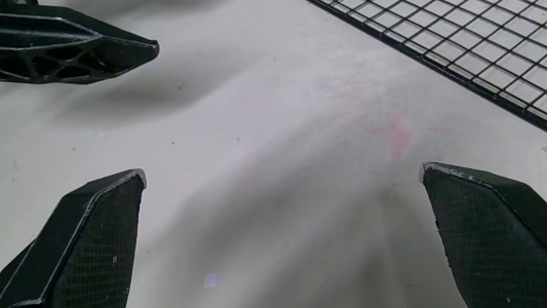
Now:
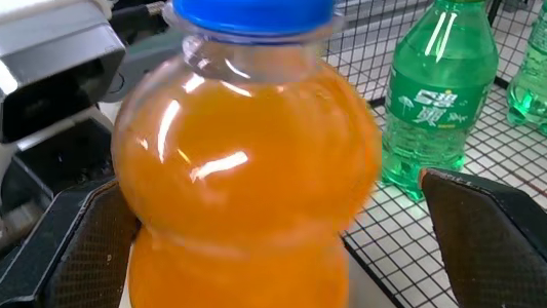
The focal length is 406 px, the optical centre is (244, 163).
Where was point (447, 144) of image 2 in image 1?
out of view
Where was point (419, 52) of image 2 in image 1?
out of view
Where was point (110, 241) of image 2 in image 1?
on the gripper
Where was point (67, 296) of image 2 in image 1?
on the gripper
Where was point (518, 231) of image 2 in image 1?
on the gripper
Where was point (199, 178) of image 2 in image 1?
out of view
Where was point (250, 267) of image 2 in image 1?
out of view
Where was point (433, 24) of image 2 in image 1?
out of view
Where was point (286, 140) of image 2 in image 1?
out of view
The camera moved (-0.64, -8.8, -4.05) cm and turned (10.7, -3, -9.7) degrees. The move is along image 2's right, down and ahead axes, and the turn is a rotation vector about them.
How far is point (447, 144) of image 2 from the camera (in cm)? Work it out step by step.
In image 1: out of view, so can't triangulate
Depth by eye ≈ 27.0 cm
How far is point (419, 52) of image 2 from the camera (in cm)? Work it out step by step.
In image 1: out of view, so can't triangulate
Depth by eye ≈ 24.6 cm
